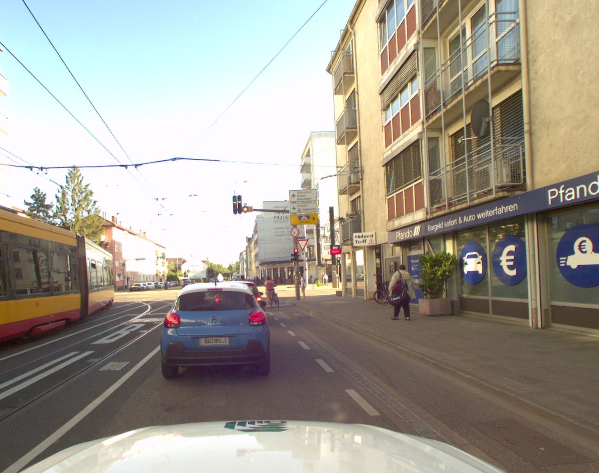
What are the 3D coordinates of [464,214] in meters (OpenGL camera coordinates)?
(4.20, 0.52, -10.73)

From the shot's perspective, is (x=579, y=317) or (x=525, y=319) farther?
(x=525, y=319)

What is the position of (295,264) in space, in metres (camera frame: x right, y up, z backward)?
(-1.22, -5.25, -69.54)

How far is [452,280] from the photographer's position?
12136 mm

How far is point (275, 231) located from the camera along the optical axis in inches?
2937

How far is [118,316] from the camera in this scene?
49.6 ft

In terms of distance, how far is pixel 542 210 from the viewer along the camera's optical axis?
346 inches

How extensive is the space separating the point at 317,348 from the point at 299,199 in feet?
53.4

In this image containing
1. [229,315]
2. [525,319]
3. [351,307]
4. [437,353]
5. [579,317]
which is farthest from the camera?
[351,307]

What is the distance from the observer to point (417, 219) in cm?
1297

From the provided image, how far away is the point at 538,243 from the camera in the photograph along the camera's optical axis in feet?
29.3

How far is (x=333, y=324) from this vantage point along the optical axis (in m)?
12.0

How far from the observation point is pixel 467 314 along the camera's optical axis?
11.4 metres

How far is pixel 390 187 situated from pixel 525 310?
23.4 ft

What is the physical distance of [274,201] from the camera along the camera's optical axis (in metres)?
75.3

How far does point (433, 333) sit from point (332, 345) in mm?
2205

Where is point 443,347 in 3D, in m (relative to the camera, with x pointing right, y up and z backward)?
(2.61, -2.06, -7.33)

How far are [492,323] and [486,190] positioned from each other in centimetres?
317

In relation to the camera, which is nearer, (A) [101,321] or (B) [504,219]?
(B) [504,219]

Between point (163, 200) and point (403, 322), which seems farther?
point (163, 200)

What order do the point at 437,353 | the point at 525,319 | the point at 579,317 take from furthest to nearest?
the point at 525,319 → the point at 579,317 → the point at 437,353

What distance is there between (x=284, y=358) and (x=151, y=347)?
3.22 meters

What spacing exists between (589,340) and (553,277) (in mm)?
1859
